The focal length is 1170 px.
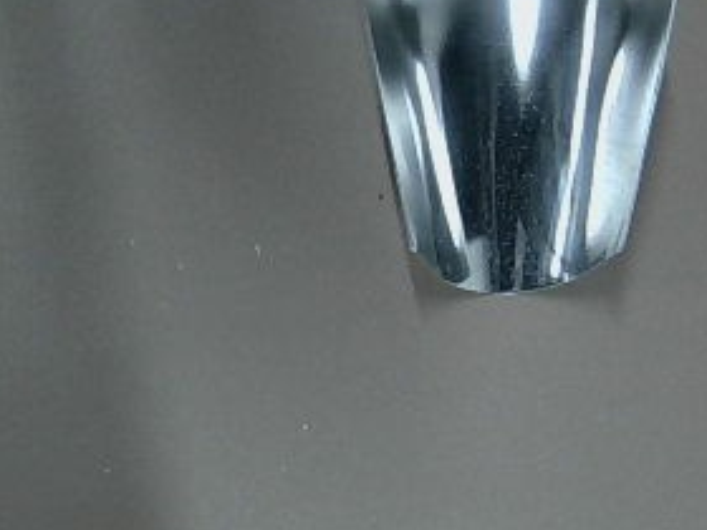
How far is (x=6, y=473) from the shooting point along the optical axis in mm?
396

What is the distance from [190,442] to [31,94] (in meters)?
0.134

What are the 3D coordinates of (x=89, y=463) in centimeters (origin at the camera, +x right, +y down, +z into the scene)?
(-9.2, 6.9, 39.7)

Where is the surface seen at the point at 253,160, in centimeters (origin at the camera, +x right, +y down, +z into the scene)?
(-3.5, -3.6, 40.7)

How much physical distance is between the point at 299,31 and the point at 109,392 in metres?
0.141

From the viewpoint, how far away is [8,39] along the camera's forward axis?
0.409 meters

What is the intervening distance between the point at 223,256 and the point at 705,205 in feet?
0.541

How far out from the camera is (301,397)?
1.313ft

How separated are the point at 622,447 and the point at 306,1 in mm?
188

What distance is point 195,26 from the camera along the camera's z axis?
0.411 m

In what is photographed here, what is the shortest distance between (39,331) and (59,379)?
1.8 centimetres

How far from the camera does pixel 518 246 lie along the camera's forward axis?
0.389 metres

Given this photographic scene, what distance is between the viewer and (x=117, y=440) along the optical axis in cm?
39.8

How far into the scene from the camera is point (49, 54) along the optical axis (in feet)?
1.343

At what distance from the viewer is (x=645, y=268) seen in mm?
406

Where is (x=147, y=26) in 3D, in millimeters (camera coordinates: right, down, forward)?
(-72, -83, 411)

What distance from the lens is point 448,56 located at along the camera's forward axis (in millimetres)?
383
